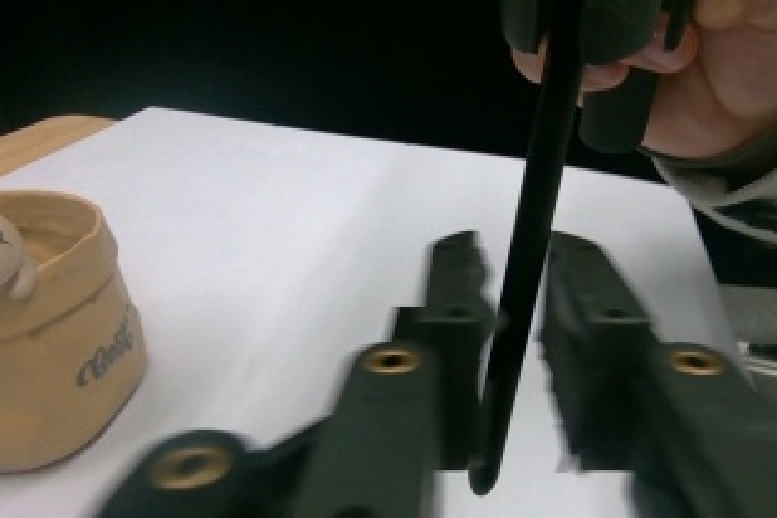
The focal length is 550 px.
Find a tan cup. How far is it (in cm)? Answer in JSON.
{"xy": [36, 360], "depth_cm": 18.4}
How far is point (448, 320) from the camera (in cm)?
8.6
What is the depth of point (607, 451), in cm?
8.9
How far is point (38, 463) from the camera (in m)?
0.200
